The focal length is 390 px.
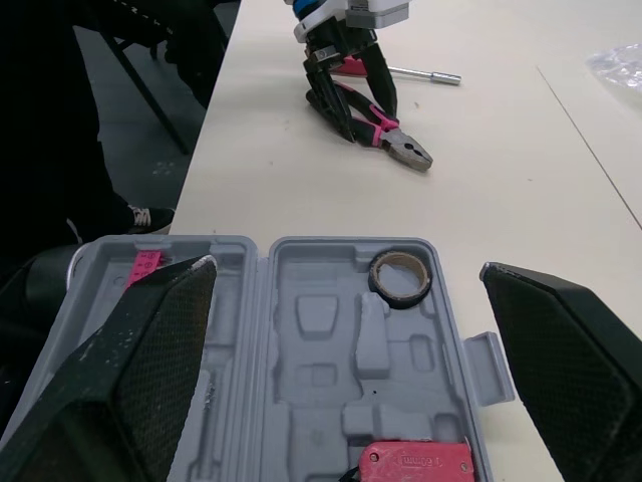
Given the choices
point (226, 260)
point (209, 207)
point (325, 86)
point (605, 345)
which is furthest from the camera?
point (325, 86)

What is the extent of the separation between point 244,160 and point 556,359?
0.33 meters

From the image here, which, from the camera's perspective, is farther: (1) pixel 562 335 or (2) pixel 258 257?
(2) pixel 258 257

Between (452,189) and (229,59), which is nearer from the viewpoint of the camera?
(452,189)

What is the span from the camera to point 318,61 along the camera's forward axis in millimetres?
344

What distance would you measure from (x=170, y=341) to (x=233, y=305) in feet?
0.63

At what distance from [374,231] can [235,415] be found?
170 mm

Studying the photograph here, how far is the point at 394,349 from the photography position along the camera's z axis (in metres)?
0.24

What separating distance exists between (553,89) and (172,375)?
526 millimetres

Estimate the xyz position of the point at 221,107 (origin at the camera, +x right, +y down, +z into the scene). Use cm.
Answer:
(-10.5, -14.5, 40.7)

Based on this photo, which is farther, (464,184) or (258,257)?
(464,184)

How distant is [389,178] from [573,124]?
23.3 cm

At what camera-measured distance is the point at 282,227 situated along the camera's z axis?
310 millimetres

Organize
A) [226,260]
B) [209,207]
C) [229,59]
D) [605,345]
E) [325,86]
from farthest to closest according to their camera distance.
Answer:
[229,59], [325,86], [209,207], [226,260], [605,345]

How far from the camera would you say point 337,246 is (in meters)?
0.28

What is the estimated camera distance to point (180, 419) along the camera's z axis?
0.07 metres

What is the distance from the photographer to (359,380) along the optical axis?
9.06 inches

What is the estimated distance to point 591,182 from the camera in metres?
0.36

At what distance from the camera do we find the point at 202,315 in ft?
0.29

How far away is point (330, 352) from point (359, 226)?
110 mm

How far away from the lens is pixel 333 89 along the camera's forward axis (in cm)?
35.8

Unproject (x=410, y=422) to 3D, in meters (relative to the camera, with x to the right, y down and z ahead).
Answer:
(0.047, 0.094, 0.208)

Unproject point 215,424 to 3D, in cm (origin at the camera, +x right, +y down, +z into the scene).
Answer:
(-5.7, 9.5, 20.9)
